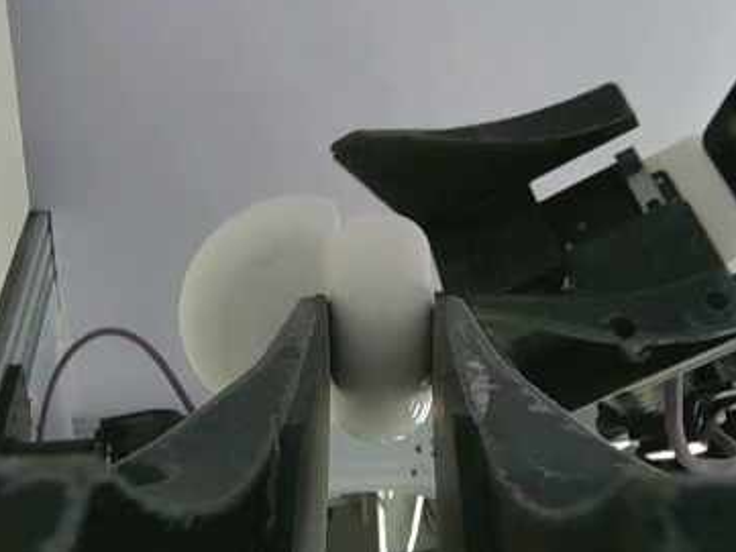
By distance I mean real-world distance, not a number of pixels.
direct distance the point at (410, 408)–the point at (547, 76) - 0.728 meters
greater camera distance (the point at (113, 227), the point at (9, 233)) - The point at (113, 227)
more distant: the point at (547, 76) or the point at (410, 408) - The point at (547, 76)
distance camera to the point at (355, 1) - 0.730 meters
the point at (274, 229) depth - 0.155 meters
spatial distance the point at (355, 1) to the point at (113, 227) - 0.338 meters
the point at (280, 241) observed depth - 0.154 meters
